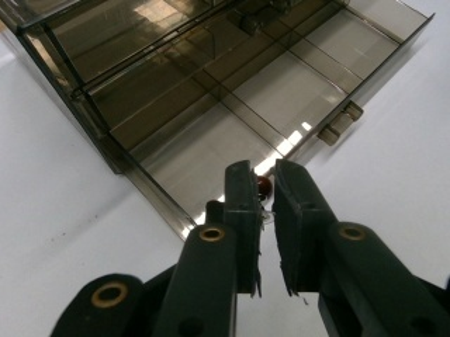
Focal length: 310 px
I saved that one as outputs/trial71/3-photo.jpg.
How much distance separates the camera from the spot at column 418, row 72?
22.4 cm
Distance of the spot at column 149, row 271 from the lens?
15.9 cm
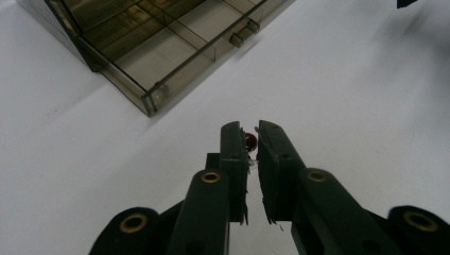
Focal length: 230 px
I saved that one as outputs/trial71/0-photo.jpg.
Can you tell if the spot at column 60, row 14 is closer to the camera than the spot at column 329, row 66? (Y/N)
Y
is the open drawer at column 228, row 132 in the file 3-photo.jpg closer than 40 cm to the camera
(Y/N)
Y
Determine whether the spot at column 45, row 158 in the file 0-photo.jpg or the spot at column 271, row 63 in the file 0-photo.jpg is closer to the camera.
the spot at column 45, row 158 in the file 0-photo.jpg
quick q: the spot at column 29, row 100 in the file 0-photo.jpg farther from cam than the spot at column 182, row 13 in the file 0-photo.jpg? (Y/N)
N
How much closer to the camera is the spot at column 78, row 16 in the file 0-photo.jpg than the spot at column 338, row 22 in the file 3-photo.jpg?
8.5 cm
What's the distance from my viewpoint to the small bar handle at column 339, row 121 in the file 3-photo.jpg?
18.3 cm
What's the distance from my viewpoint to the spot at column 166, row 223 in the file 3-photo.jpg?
17.0 cm
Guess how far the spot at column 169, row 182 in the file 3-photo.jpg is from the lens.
18.0 cm
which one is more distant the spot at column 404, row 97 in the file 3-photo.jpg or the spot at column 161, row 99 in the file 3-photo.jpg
the spot at column 404, row 97 in the file 3-photo.jpg
